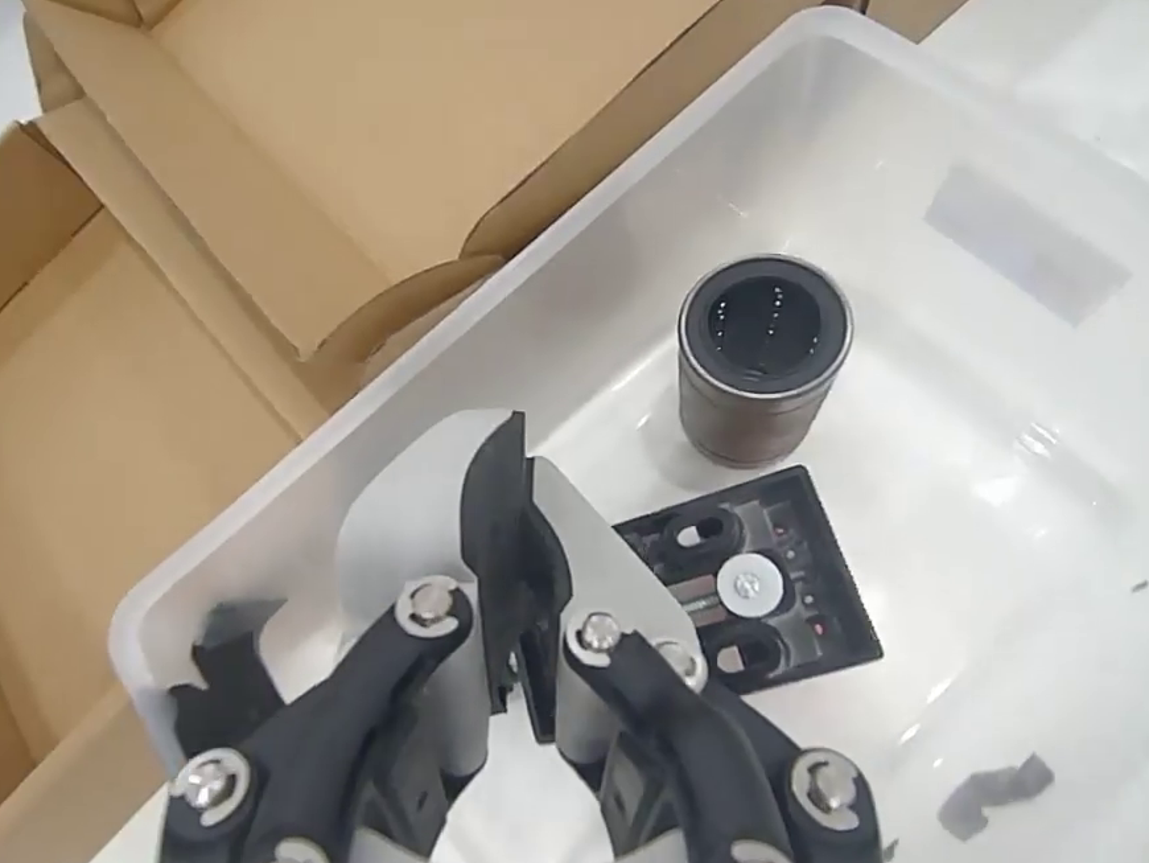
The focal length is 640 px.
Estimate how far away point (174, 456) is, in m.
0.314
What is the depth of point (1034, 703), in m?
0.205
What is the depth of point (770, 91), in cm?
20.0
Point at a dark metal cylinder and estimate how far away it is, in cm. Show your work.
Position in the image: (767, 324)
Opposite edges: (679, 319), (826, 395)
Span in the image = sqrt((826 - 679)^2 + (395 - 319)^2) = 165 px
Physical span: about 4.8 cm
Depth = focal length * physical span / span in the image = 640 * 4.8 / 165 = 18.6 cm
